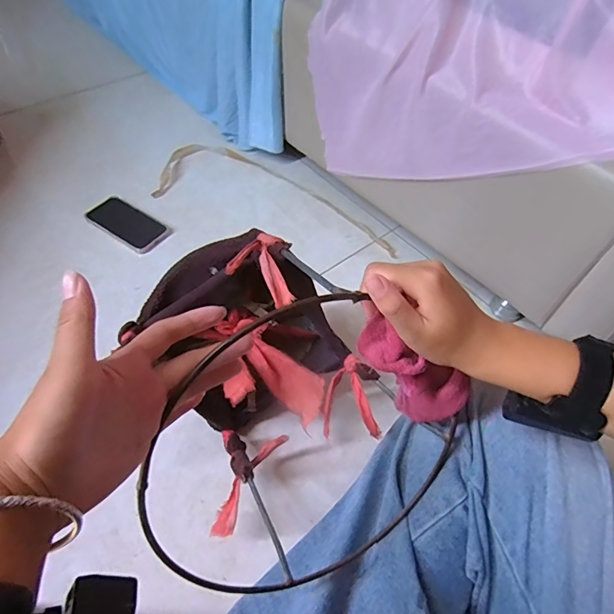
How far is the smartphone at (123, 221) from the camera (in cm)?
81.4
